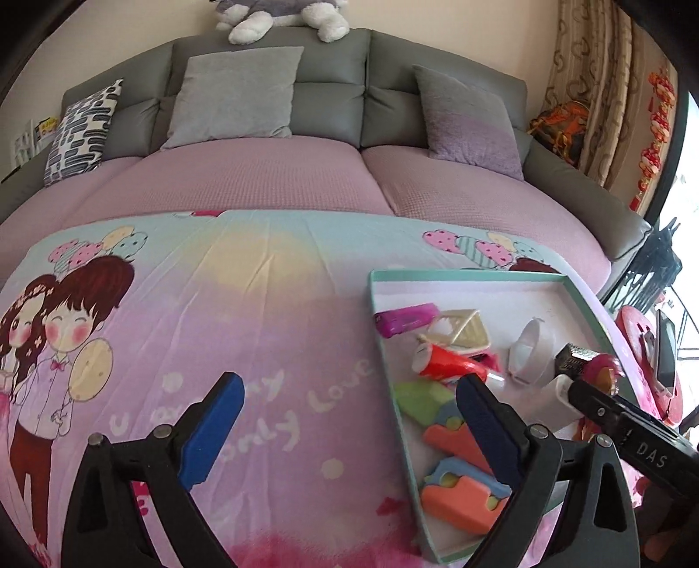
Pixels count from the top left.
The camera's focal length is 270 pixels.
> Between the white clip at <521, 352> and the purple tube at <406, 318>, how far is it, in m?
0.125
> Between the red bottle at <450, 365> and the sofa at <261, 174>, how far is it, in m?
0.459
> Between the spot at pixel <541, 417> and the spot at pixel <139, 392>, how far is it, in m?
0.323
> Between the spot at pixel <250, 225> and the spot at pixel <164, 227>, how far is it, in m?
0.128
